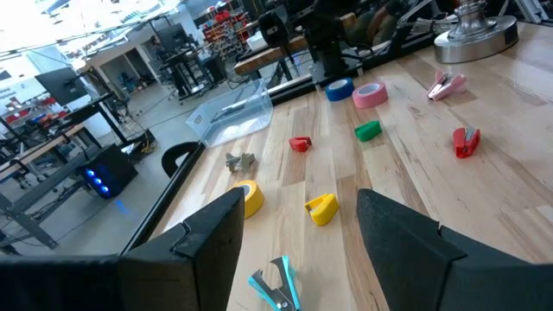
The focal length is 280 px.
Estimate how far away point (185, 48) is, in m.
4.959
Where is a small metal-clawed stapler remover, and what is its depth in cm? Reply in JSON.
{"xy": [281, 297], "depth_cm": 25.3}
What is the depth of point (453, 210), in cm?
26.8
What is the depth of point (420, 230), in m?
0.072
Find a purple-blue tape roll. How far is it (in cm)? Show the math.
Pixel: (339, 90)
Endpoints: (326, 95), (353, 84)
Apparent span = sqrt((353 - 326)^2 + (95 - 84)^2) = 29 px
Real span: about 6.0 cm
Distance from the camera = focal length * real span / apparent span = 280 * 6.0 / 29 = 57.9 cm
